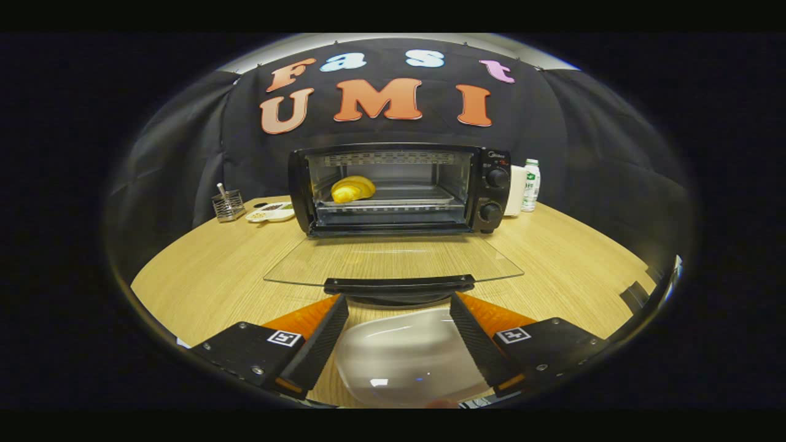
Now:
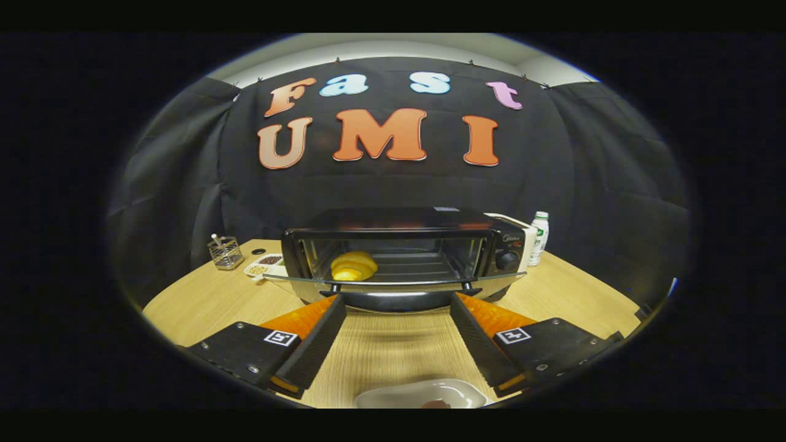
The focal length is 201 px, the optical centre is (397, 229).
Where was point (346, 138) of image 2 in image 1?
[345, 103]
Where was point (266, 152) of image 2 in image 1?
[269, 120]
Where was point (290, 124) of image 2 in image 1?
[292, 95]
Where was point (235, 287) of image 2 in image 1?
[235, 233]
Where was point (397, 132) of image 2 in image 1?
[394, 97]
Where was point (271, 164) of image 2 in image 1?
[273, 129]
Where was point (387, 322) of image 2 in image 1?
[384, 242]
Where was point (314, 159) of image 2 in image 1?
[315, 122]
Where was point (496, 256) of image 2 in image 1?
[485, 170]
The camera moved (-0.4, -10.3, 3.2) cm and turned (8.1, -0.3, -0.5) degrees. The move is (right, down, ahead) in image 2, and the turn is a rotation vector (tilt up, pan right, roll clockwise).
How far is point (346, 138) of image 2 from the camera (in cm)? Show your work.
Match in image 1: (345, 103)
Lens distortion: too large to triangulate
Estimated depth ≈ 77.8 cm
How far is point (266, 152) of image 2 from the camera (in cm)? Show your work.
Match in image 1: (269, 120)
Lens distortion: too large to triangulate
Estimated depth ≈ 79.9 cm
